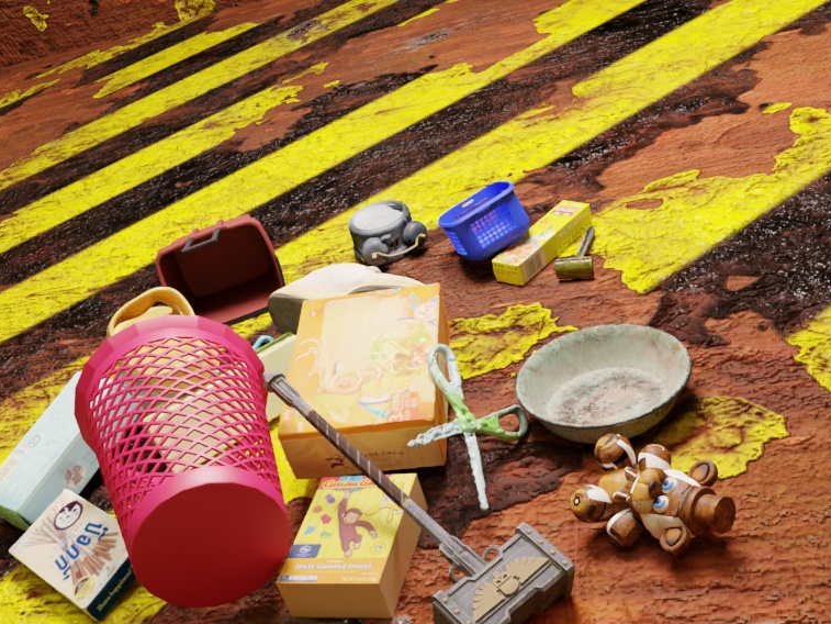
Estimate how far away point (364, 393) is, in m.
0.929
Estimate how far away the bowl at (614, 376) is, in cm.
91.6
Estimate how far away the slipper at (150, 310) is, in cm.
112.7
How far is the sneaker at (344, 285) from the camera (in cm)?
113.6
